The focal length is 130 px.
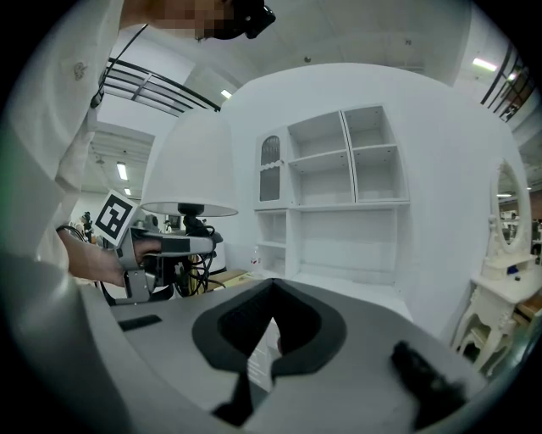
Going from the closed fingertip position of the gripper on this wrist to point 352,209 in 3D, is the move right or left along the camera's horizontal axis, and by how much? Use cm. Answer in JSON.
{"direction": "right", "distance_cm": 55.6}

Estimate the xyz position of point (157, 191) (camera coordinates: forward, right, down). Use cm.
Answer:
(13.6, -15.2, -3.2)

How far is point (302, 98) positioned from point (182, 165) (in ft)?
5.263

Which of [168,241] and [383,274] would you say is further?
[383,274]

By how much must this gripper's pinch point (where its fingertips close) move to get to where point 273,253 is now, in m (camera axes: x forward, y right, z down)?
(1.061, 0.021, 0.296)

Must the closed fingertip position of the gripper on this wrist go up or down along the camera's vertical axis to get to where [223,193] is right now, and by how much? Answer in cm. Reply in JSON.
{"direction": "up", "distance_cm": 8.6}

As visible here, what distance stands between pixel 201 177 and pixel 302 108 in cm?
148.1

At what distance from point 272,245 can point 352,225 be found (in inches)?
23.50

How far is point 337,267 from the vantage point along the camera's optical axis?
865 millimetres

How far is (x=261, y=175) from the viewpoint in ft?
3.241

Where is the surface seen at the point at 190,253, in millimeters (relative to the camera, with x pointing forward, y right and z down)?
(163, -118, 55)

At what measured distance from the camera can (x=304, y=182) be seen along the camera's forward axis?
1044mm

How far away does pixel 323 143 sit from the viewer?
960 millimetres

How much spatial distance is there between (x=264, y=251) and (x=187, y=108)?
2.914m

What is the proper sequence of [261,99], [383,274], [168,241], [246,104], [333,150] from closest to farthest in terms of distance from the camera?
[168,241], [383,274], [333,150], [261,99], [246,104]

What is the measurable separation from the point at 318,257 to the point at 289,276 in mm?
281

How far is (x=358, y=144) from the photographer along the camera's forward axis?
2.662 ft

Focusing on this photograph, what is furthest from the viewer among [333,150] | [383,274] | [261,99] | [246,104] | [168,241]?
[246,104]

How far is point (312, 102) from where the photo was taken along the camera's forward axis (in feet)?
3.400

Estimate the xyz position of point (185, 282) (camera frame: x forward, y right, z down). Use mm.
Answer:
(172, -141, 109)

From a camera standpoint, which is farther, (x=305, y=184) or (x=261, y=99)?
(x=261, y=99)

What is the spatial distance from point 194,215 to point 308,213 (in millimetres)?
927

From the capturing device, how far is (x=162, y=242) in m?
0.145

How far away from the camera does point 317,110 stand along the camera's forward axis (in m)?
1.007

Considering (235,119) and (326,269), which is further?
(235,119)

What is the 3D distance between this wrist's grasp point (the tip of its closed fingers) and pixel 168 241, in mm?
145

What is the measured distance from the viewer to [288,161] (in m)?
0.872
